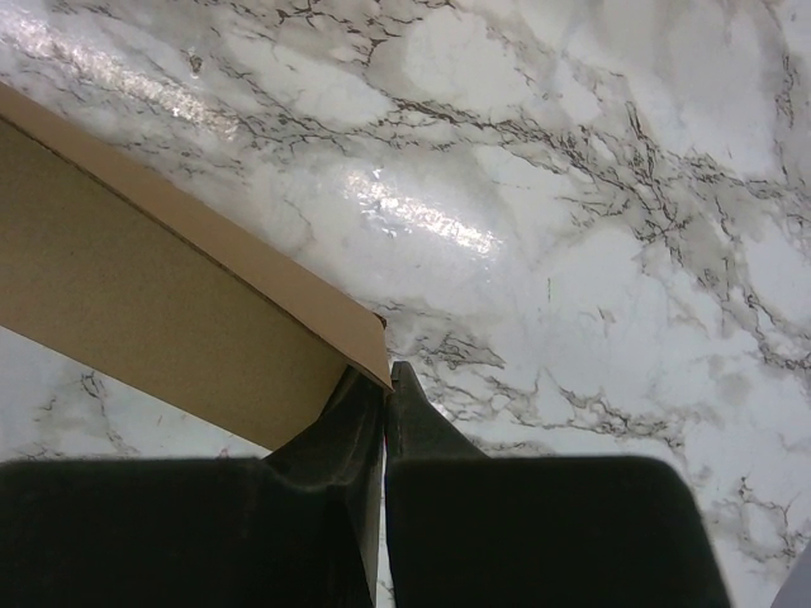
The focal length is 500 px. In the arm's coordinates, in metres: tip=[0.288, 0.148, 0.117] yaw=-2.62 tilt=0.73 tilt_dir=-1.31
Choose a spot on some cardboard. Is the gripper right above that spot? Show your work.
Cardboard: pixel (124, 275)
Going straight down, the gripper lands at: (350, 312)
Error right in the image ≈ -0.070 m
Error up in the image ≈ 0.031 m
Image right, in the arm's axes = (cos(yaw), sin(yaw)) = (cos(-2.62), sin(-2.62)) = (-0.867, -0.498)
Image up, in the arm's axes = (-sin(yaw), cos(yaw)) = (0.498, -0.867)
Move = error right · image right + error up · image up = -0.070 · (-0.867, -0.498) + 0.031 · (0.498, -0.867) = (0.076, 0.008) m
Target = tip + move = (0.288, 0.148) + (0.076, 0.008) = (0.364, 0.156) m
Distance to move = √(0.076² + 0.008²) = 0.076 m
Lined up (within 0.02 m)? 0.076 ≥ 0.02, so no
